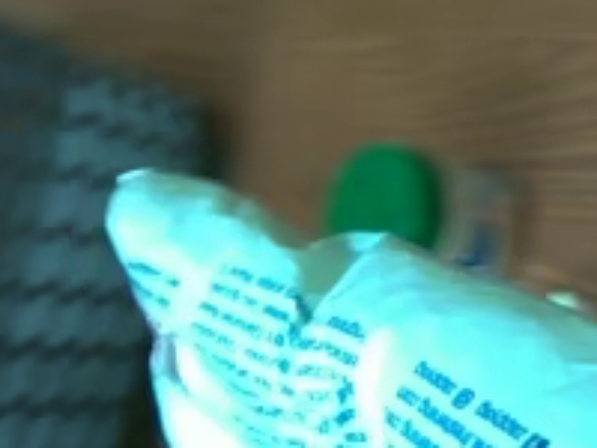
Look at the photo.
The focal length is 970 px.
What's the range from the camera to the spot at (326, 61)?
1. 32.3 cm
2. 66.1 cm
2. 66.1 cm
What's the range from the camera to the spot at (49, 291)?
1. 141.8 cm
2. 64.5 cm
2. 64.5 cm
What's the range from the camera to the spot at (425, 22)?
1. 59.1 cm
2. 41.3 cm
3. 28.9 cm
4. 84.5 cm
1. 59.1 cm
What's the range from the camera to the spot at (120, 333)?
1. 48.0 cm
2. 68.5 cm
2. 68.5 cm
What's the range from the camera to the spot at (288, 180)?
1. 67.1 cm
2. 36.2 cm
1. 67.1 cm
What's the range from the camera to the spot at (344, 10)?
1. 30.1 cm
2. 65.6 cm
2. 65.6 cm
